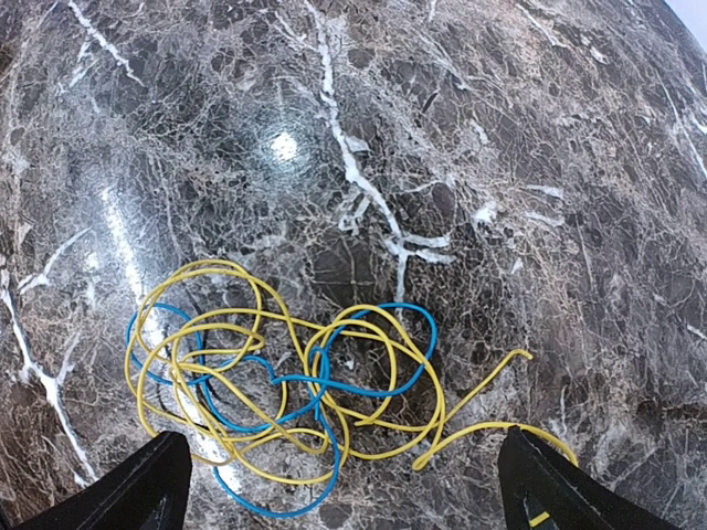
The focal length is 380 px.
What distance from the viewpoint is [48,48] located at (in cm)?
21.3

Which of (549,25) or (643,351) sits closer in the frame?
(643,351)

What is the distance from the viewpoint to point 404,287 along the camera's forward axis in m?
0.177

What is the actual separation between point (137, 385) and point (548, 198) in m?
0.240

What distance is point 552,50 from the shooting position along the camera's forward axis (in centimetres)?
19.7

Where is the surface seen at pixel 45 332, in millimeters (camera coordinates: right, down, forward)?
(-179, 40, 177)

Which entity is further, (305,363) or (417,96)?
(417,96)

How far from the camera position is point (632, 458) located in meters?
0.157

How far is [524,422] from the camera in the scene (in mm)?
165

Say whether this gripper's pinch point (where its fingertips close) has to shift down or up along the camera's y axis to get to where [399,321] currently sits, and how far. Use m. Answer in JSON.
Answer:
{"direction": "up", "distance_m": 0.026}

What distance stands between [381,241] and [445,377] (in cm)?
7.2

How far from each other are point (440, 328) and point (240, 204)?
115mm

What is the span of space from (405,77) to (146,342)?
0.660 feet

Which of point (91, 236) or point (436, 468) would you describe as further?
point (91, 236)

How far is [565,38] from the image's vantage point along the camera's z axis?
7.85 inches

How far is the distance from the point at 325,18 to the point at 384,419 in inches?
9.14

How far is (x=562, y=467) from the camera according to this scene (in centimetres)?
6.8

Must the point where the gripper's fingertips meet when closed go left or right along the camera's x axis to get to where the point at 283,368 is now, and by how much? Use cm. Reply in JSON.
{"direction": "left", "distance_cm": 2.8}

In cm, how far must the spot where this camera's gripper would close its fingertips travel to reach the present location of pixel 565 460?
5.7

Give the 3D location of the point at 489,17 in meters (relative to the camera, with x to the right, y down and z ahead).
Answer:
(0.098, -0.166, 0.202)

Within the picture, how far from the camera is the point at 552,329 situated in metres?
0.171

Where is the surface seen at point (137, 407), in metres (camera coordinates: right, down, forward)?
(-0.108, 0.075, 0.170)

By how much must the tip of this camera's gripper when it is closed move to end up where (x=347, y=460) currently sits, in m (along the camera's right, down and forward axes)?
(0.002, 0.041, 0.071)

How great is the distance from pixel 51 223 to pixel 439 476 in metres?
0.264

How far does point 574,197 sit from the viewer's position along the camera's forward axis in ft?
0.596
